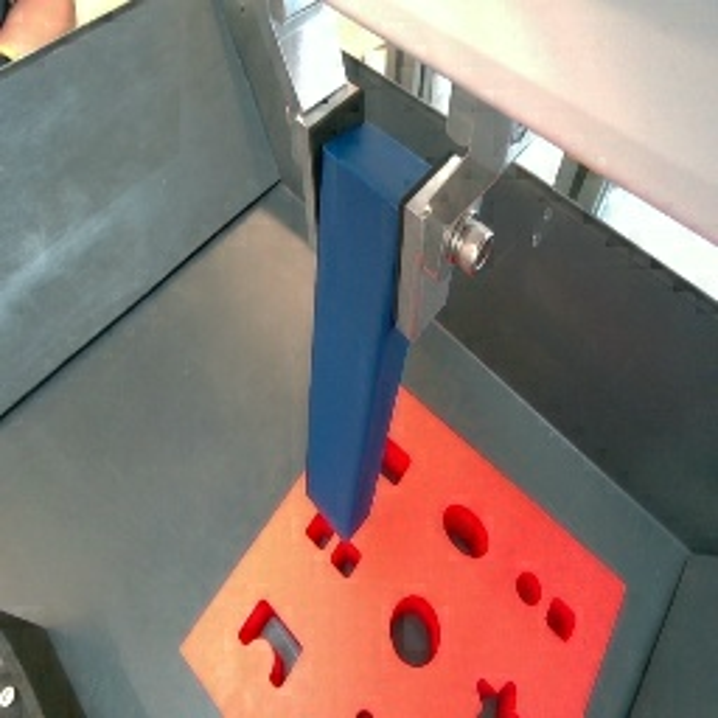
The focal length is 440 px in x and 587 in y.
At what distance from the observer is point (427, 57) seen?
0.079 metres

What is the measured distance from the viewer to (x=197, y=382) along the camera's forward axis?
450mm

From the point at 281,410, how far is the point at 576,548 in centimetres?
27.1

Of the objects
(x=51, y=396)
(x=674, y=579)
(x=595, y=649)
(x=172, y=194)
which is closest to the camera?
(x=595, y=649)

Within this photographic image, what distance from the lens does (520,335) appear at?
42.0cm

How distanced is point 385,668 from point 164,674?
176mm

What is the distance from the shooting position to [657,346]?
0.341 meters

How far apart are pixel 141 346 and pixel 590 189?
460mm

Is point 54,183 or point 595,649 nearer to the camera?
point 595,649

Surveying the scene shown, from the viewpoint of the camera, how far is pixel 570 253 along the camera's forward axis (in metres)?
0.364

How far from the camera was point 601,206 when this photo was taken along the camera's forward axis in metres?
0.410

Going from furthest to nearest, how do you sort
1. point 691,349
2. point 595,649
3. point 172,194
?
point 172,194 > point 691,349 > point 595,649

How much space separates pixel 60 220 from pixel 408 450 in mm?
401

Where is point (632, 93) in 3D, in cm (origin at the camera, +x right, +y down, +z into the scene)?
(3.9, -2.7, 5.9)

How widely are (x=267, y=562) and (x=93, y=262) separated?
32.4 cm

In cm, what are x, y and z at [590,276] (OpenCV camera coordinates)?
(19.8, -5.1, 35.9)

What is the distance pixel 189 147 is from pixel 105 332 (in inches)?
7.42

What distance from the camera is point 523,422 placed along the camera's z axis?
430 millimetres

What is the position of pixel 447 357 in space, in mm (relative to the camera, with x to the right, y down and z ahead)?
(102, -1, 462)

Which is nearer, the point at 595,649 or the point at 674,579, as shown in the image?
the point at 595,649

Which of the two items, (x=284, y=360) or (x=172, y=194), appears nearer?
(x=284, y=360)

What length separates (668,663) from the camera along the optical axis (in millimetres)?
327

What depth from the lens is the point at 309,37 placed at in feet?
0.382
